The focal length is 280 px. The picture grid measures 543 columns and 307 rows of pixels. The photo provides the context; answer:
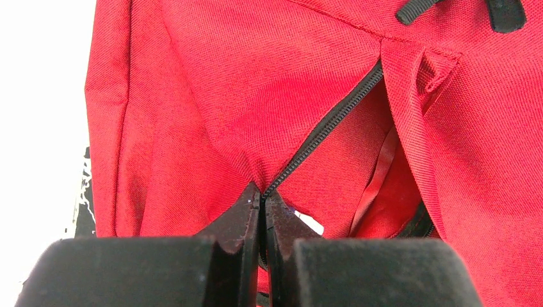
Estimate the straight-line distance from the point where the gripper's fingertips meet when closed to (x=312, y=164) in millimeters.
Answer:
84

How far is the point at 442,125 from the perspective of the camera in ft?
0.567

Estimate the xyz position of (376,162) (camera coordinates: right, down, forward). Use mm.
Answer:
(87, 5, 218)

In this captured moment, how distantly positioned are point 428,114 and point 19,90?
382mm

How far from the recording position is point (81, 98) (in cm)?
30.2

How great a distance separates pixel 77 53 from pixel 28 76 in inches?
2.23

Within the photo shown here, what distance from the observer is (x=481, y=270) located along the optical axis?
21.2cm

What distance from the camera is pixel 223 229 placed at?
0.084m

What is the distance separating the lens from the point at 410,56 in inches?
5.12

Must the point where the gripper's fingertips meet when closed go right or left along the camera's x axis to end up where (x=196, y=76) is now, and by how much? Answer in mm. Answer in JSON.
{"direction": "left", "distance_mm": 36}

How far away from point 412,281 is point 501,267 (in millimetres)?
251

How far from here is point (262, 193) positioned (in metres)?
0.129

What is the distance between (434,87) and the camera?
0.469 feet

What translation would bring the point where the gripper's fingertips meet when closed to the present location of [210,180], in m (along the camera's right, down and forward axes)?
(-0.046, 0.003, 0.088)

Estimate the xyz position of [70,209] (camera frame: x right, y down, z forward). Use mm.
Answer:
(-244, 66, 340)

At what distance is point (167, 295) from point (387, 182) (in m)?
0.215

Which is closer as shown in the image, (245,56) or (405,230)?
(245,56)

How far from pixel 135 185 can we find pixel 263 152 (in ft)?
0.564

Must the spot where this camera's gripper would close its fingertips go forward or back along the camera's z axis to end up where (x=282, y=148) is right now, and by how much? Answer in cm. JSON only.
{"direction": "back", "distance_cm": 2.3}

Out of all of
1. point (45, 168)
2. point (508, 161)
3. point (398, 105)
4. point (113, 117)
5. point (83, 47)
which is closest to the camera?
point (398, 105)

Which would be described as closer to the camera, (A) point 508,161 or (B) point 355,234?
(A) point 508,161

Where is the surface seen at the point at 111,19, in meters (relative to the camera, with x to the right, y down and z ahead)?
(-0.112, -0.099, 0.198)

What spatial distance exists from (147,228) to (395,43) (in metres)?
0.242

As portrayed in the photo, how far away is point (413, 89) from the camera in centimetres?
12.6

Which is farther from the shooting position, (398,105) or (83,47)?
(83,47)

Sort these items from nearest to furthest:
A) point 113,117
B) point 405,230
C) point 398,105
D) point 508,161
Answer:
point 398,105 → point 508,161 → point 405,230 → point 113,117

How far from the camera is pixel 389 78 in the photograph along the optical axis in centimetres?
12.9
